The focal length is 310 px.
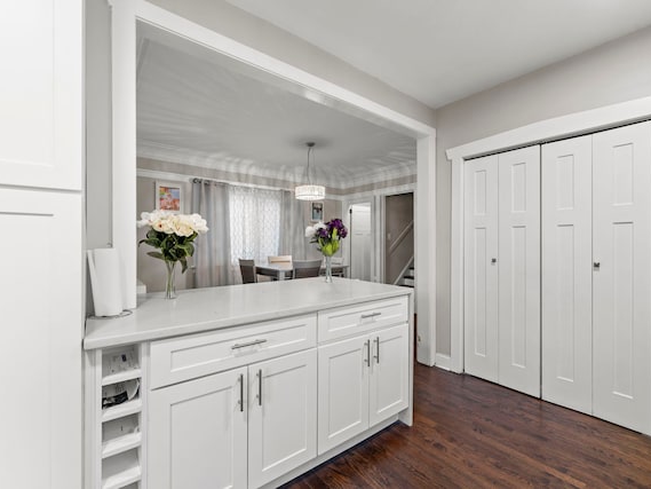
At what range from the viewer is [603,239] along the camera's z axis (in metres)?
2.14

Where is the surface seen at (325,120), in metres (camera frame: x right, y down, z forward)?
(0.00, -1.42, 3.58)

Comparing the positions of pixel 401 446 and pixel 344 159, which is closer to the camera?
pixel 401 446

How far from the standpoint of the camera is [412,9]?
6.05 ft

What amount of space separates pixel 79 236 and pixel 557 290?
291 centimetres

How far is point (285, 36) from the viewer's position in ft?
6.64

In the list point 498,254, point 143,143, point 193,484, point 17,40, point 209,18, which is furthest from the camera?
point 143,143

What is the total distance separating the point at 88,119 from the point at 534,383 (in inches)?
131

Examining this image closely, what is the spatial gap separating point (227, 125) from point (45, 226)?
3.14 metres

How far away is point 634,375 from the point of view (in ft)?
6.61

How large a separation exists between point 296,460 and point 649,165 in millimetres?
2696

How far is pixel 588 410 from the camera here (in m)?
2.20

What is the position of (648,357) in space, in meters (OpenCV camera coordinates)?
(2.03, 0.71, 1.96)

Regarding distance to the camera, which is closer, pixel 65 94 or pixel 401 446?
pixel 65 94

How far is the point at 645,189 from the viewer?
197 cm

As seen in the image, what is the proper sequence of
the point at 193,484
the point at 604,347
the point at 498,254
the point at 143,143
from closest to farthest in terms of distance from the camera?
the point at 193,484, the point at 604,347, the point at 498,254, the point at 143,143

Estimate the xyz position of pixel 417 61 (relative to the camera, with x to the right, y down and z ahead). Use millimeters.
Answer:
(696, -1392, 2370)

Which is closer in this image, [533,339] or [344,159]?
[533,339]

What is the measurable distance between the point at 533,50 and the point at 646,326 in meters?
1.99

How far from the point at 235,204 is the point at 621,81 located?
16.2 feet

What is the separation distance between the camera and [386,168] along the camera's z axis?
5.79 meters

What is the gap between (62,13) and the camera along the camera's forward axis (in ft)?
3.09

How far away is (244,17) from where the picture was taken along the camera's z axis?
6.04ft
